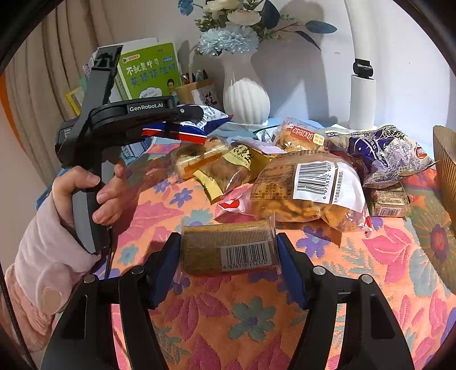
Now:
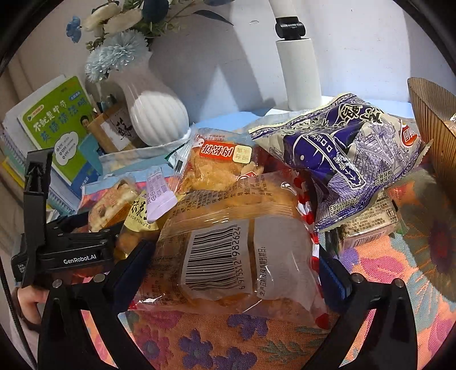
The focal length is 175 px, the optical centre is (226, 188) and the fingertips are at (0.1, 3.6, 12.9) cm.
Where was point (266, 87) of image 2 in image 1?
[333, 106]
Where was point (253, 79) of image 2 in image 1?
[326, 98]
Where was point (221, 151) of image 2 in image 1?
[305, 134]
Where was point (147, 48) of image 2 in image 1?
[257, 46]
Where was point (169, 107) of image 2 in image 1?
[261, 97]
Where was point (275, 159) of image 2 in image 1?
[338, 151]
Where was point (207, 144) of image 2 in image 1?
[296, 128]
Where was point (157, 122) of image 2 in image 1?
[249, 106]
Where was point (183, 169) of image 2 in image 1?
[276, 140]
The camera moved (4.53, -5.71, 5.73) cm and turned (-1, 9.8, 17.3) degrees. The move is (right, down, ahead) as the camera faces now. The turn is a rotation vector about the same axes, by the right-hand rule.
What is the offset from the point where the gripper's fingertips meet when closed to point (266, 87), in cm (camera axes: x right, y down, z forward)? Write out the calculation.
Match in image 1: (333, 106)
Lens distortion: too large to triangulate
Depth ≈ 25.1 cm
Right of the camera ≈ 6.5 cm
Down from the camera ≈ -17.0 cm
From the fingertips = (right, down, depth) − fingertips = (6.5, -17.0, 25.1) − (0.1, 3.6, 12.9) = (6.4, -20.6, 12.2) cm
Between the fingers? no
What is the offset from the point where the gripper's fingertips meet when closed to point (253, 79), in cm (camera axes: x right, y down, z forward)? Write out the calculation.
Match in image 1: (326, 98)
Lens distortion: too large to triangulate
Depth ≈ 24.4 cm
Right of the camera ≈ 4.4 cm
Down from the camera ≈ -17.9 cm
From the fingertips = (right, down, depth) − fingertips = (4.4, -17.9, 24.4) − (0.1, 3.6, 12.9) = (4.3, -21.5, 11.5) cm
Between the fingers? no
